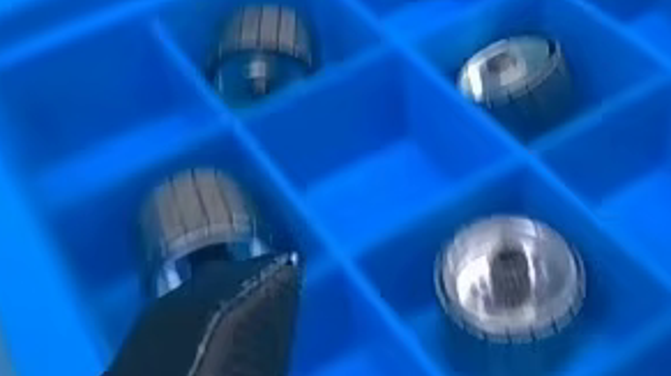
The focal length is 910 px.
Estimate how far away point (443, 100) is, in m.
0.246
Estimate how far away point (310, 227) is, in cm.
21.6
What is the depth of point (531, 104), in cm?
25.5
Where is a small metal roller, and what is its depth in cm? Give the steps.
Location: (201, 220)
Edges: (142, 244), (250, 202)
Size in the image = √((250 - 142)² + (244 - 202)²) = 116 px
Physical size ≈ 2.8 cm
Distance = focal length × physical size / size in the image = 910 × 2.8 / 116 = 22.0 cm
